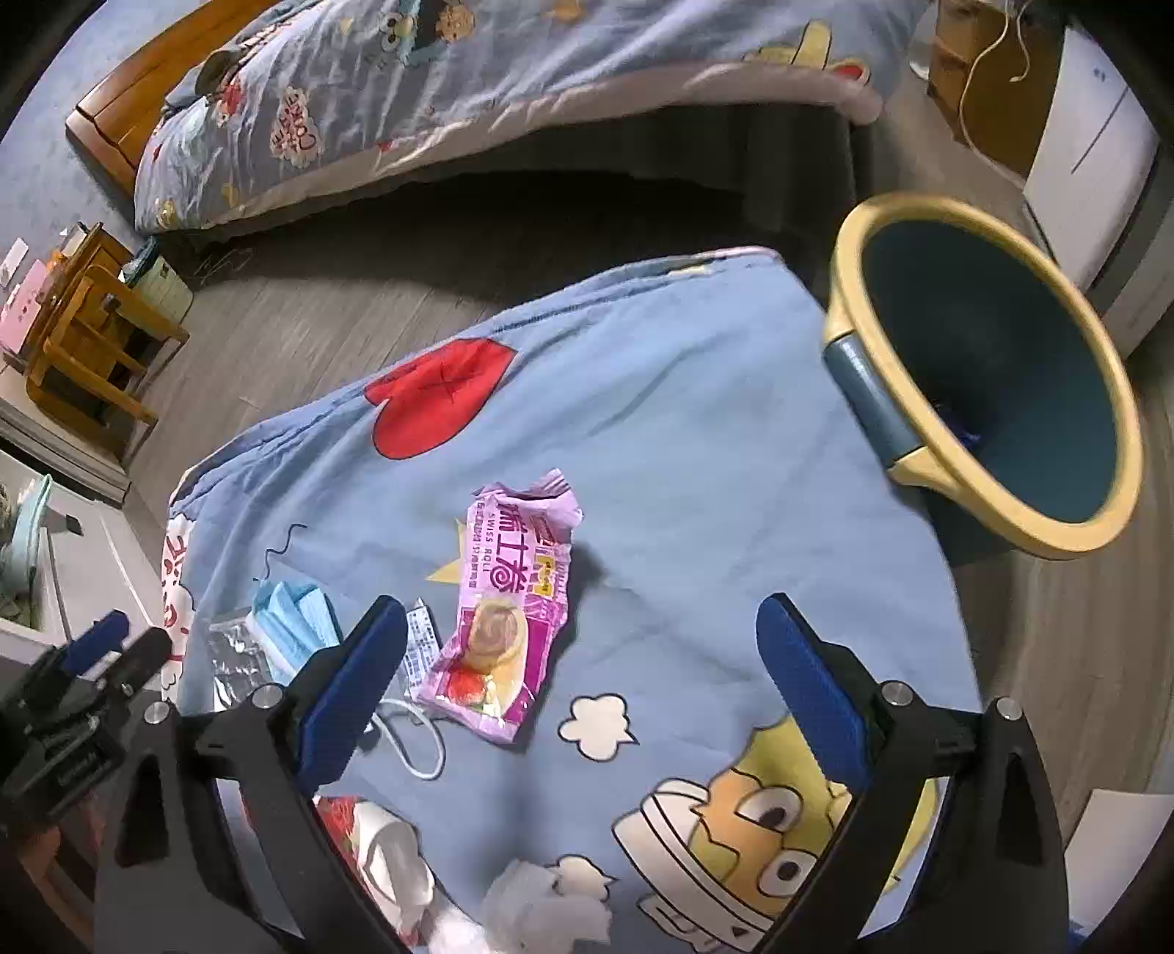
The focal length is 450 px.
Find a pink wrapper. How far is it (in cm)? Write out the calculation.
Pixel: (486, 674)
Edges: (460, 586), (566, 617)
Size in pixels = √((566 − 460)² + (617 − 586)²) = 110 px
True size ≈ 4.6 cm
Depth = focal length × true size ÷ size in pixels = 450 × 4.6 ÷ 110 = 18.8 cm
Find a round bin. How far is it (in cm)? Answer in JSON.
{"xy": [952, 343], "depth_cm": 28.9}
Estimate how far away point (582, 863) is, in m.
0.145
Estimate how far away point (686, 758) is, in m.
0.158
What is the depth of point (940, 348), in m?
0.302
